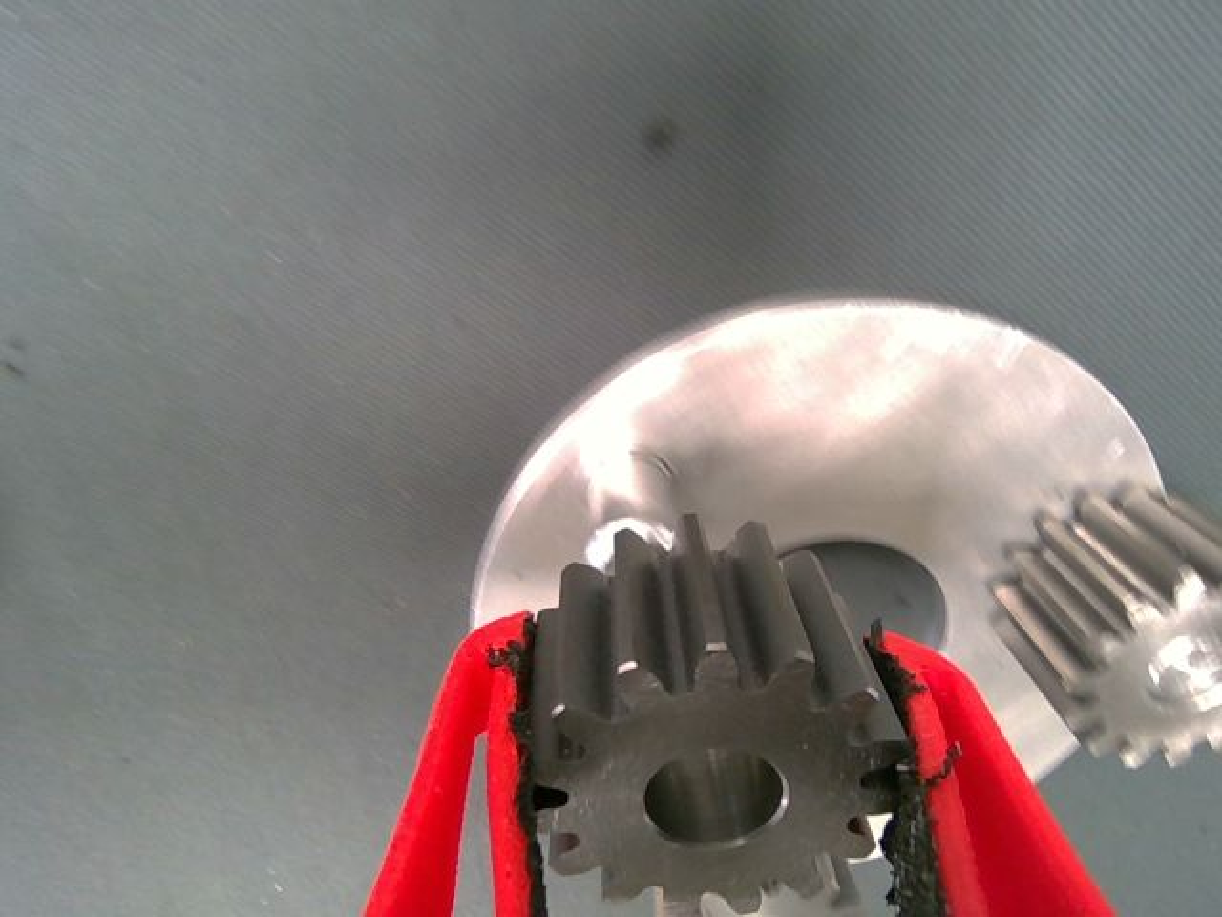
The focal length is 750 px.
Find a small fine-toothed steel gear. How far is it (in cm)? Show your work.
Pixel: (718, 734)
Edges: (533, 698), (901, 728)
Span in pixels = sqrt((901 - 533)^2 + (728 - 698)^2) = 369 px
Actual span ≈ 3.9 cm
Distance = focal length * actual span / span in pixels = 750 * 3.9 / 369 = 7.9 cm
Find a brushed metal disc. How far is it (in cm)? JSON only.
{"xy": [913, 428], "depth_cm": 12.7}
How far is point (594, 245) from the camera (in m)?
0.120
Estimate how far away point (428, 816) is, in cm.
6.8
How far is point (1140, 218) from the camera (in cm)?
12.3
